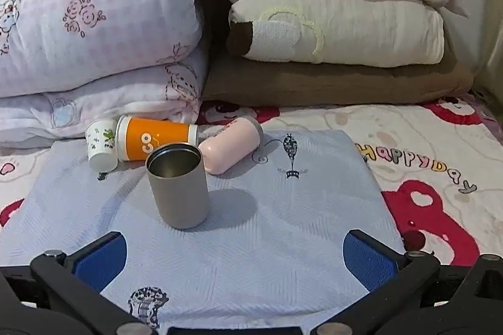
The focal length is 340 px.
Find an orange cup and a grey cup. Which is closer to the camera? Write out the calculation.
Orange cup: pixel (139, 136), depth ≈ 54.8 cm
Grey cup: pixel (174, 167), depth ≈ 45.4 cm
Depths: 45.4 < 54.8
Answer: grey cup
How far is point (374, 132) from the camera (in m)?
0.655
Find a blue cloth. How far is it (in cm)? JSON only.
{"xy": [264, 261], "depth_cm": 42.0}
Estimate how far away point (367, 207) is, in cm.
47.6
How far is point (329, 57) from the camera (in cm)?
66.6
